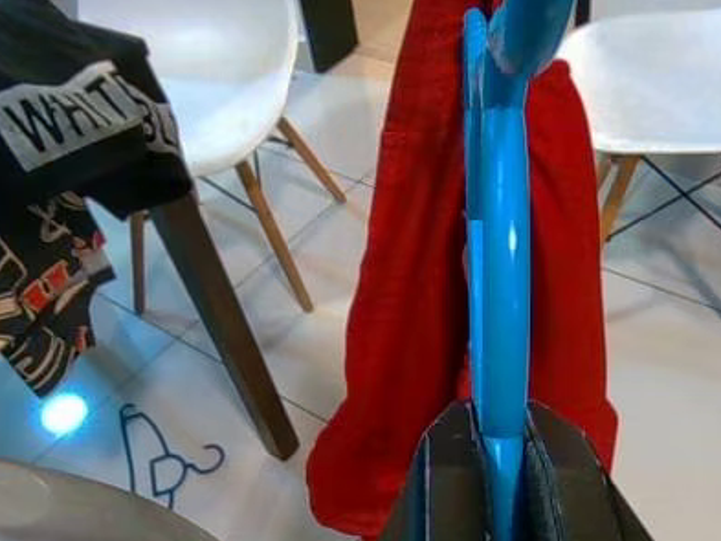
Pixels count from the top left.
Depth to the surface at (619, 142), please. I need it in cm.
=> 94.1
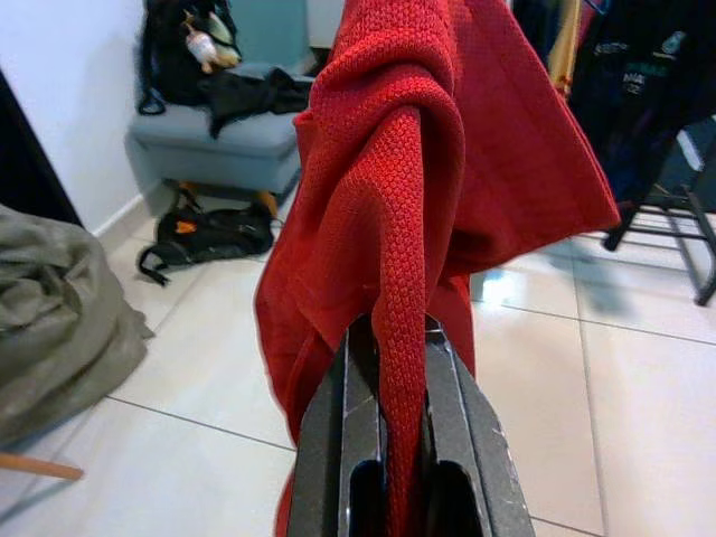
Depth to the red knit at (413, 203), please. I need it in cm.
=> 7.5
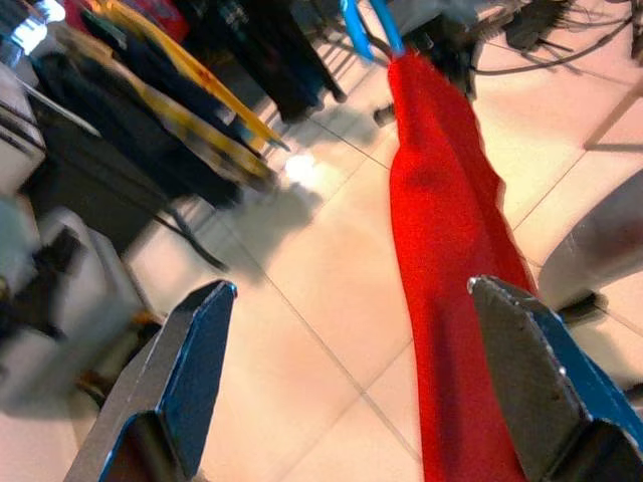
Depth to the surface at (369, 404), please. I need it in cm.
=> 98.0
